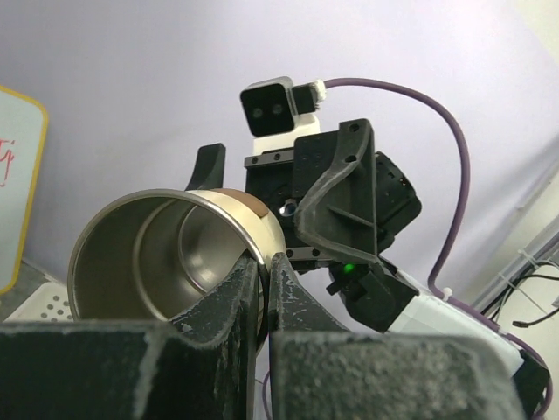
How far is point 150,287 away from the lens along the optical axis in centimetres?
17.5

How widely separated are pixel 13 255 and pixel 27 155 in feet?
0.468

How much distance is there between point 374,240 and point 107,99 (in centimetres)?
54.9

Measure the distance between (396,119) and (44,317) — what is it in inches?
25.43

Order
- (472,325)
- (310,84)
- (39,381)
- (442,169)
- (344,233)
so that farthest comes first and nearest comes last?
(442,169), (472,325), (310,84), (344,233), (39,381)

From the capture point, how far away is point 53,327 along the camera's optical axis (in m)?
0.035

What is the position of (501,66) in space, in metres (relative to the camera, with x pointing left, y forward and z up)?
(-0.400, 0.670, 0.258)

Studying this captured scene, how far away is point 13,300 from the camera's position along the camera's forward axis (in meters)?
0.550

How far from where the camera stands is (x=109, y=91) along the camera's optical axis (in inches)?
24.30

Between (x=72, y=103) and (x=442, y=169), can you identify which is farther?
(x=442, y=169)

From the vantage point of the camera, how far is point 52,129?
2.048ft

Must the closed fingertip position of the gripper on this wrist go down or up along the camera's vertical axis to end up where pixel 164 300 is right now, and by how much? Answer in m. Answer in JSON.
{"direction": "down", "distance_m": 0.025}

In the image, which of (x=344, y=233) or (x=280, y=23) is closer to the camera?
(x=344, y=233)

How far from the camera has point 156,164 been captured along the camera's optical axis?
2.137 ft

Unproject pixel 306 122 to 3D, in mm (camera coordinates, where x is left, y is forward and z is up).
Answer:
(-23, 319, 73)

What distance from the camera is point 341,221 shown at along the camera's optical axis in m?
0.230

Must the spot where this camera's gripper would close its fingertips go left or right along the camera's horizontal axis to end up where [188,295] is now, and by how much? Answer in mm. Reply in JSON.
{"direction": "left", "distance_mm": 41}

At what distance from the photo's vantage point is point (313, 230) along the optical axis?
0.187m

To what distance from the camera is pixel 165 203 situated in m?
0.160

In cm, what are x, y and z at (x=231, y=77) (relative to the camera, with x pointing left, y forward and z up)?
(8.0, 62.8, 22.0)

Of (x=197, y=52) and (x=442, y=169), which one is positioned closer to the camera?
(x=197, y=52)

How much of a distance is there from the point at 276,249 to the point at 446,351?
121mm

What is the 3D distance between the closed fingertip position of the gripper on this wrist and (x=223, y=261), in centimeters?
5.0

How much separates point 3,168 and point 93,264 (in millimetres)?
482

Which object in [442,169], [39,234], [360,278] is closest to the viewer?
[360,278]

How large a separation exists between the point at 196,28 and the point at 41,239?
454 millimetres

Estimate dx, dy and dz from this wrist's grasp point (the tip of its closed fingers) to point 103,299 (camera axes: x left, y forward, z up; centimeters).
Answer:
(6.7, 0.4, -1.8)
